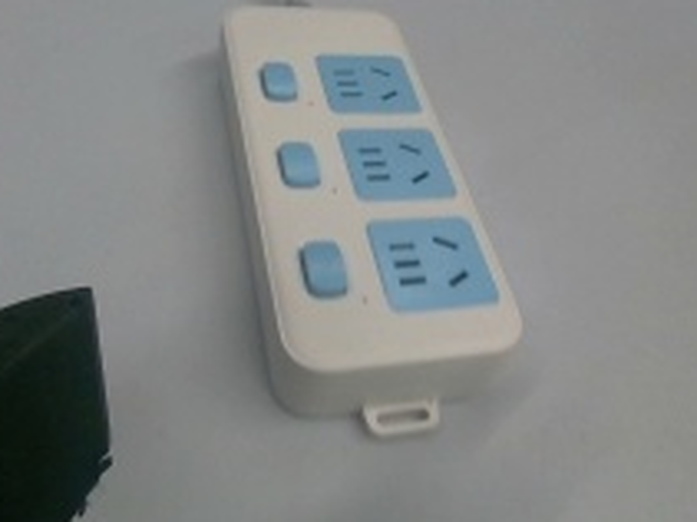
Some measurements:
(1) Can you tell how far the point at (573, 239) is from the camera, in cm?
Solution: 27.5 cm
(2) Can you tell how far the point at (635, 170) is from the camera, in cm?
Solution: 30.8 cm
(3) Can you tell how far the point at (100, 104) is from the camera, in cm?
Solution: 27.8 cm
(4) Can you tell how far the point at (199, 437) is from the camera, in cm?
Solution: 20.1 cm
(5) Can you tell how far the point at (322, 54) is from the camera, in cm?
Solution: 27.1 cm
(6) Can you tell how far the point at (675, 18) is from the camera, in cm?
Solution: 40.0 cm
